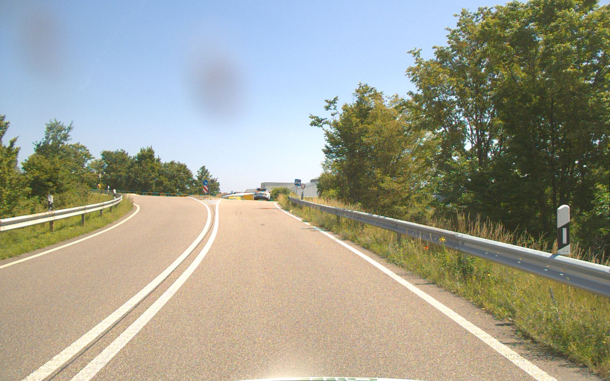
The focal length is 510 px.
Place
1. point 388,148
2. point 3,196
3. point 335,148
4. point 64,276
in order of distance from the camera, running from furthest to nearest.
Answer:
point 335,148, point 388,148, point 3,196, point 64,276

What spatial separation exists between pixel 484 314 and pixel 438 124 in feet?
49.3

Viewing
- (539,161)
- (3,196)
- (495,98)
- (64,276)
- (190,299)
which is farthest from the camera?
(3,196)

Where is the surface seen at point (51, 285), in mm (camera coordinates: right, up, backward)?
(-4283, -1555, -8502)

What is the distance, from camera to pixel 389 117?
1323 inches

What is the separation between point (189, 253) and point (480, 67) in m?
13.4

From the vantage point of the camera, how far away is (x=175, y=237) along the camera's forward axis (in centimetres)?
1629

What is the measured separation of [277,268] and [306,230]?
28.0 ft

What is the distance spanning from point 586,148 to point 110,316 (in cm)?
1288

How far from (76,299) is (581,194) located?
13.1 m

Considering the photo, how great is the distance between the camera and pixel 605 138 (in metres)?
12.4

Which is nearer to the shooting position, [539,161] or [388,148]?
[539,161]

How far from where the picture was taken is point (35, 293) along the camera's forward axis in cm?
790

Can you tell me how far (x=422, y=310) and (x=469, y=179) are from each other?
10.8 meters

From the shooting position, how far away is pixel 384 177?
3132 centimetres

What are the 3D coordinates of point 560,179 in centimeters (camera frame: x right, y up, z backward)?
(772, 24, -1578)

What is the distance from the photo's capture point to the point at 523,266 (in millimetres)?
6705

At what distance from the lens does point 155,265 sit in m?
10.3

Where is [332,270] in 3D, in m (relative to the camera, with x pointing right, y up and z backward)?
(0.42, -1.48, -9.53)

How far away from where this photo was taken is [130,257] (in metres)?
11.7

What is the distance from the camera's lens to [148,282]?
8567 mm

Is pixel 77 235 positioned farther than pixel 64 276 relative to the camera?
Yes

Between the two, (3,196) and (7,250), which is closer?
(7,250)
